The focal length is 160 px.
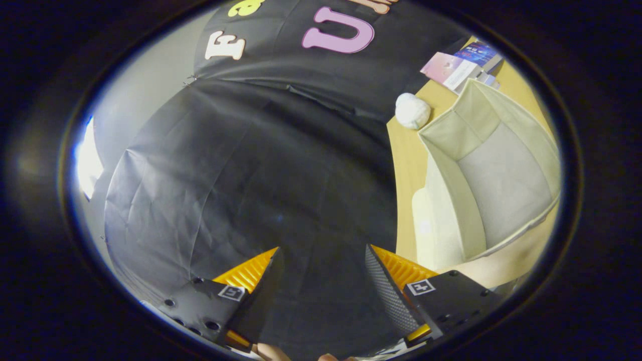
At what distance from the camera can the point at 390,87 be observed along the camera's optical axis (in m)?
0.647

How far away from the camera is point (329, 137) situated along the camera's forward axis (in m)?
0.686

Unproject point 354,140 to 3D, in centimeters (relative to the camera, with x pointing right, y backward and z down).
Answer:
(14.0, -74.0, -25.2)

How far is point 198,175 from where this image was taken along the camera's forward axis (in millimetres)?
437

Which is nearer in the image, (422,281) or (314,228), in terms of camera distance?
(422,281)

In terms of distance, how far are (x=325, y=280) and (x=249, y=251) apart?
0.267 metres

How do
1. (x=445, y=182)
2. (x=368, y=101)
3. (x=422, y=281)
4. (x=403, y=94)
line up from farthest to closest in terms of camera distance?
(x=368, y=101) > (x=403, y=94) > (x=445, y=182) > (x=422, y=281)

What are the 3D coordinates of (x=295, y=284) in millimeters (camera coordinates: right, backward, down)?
(-94, -433, 356)

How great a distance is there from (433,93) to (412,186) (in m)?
0.436

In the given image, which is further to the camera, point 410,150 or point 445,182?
point 410,150

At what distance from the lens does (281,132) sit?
1.934 ft

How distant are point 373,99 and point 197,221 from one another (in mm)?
1001

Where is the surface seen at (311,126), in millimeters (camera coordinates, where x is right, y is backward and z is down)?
(-57, -675, -307)

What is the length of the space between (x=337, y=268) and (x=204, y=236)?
17.87 inches

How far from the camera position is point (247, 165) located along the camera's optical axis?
512 mm

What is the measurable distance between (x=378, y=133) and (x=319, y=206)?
59.8 cm

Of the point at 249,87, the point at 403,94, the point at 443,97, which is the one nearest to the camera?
the point at 443,97

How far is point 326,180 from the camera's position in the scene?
0.589 meters

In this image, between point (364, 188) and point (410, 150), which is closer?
point (410, 150)

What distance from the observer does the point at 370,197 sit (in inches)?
24.46

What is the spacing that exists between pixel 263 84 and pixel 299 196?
2.271 feet

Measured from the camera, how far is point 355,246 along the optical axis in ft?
1.739

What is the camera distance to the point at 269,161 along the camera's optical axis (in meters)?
0.545
